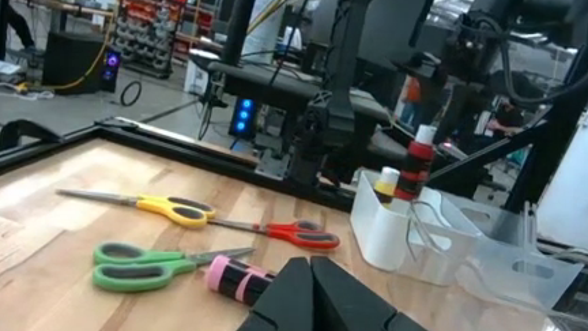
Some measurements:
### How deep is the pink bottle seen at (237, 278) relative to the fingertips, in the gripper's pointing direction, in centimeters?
25.8 cm

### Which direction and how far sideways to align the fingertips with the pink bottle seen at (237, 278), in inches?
left 1.6 in

